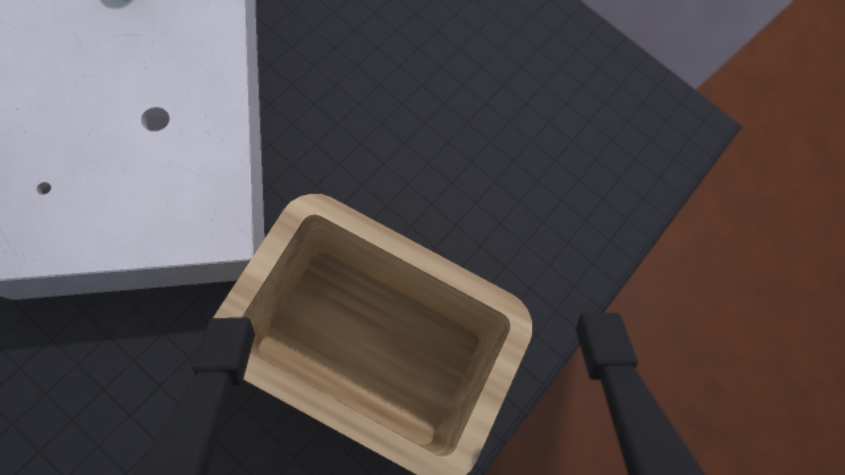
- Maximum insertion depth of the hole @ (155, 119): 9 millimeters
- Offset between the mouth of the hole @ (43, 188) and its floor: 6 millimeters
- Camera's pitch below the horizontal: 72 deg
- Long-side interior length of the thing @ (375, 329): 72 millimeters
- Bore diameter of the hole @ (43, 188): 5 millimeters
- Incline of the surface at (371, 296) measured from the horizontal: 0 deg
